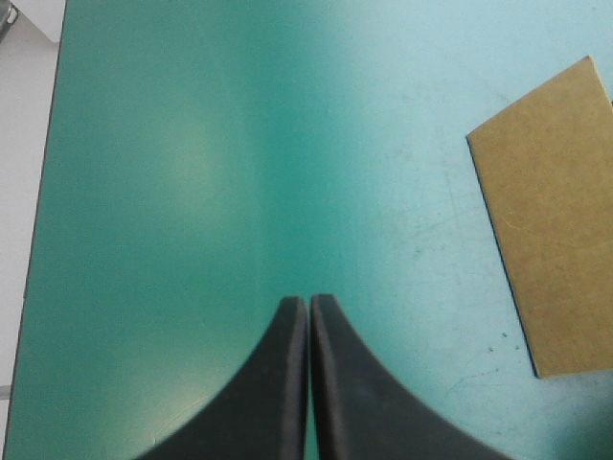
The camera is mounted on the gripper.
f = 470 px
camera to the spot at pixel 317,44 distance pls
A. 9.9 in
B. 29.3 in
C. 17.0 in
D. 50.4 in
C. 17.0 in
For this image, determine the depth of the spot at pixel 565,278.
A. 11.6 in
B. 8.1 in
A. 11.6 in
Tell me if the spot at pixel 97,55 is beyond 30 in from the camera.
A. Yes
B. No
B. No
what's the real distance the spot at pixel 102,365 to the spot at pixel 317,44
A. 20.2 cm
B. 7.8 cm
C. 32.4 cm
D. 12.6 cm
C. 32.4 cm
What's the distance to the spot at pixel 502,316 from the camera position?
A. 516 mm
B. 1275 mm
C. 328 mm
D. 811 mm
C. 328 mm
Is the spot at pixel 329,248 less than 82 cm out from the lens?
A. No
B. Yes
B. Yes
